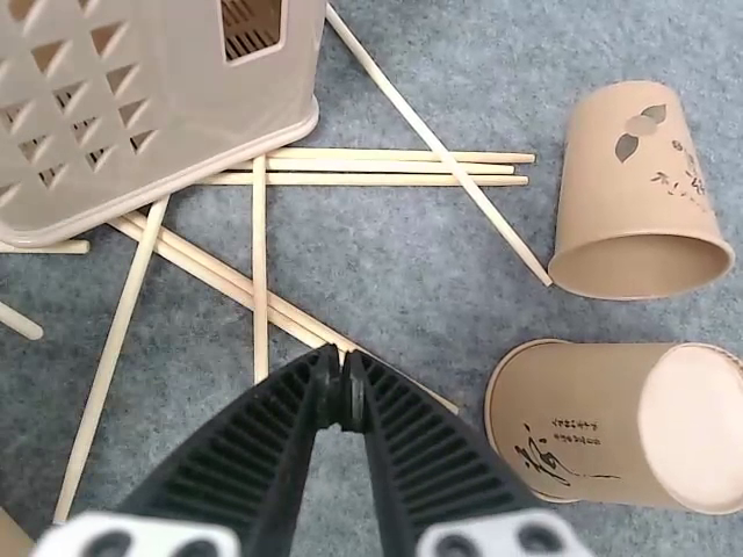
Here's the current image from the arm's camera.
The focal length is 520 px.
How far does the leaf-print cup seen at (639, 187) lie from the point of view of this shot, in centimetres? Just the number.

21.7

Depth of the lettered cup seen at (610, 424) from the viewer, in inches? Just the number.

6.7

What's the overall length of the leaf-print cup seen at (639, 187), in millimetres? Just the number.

104

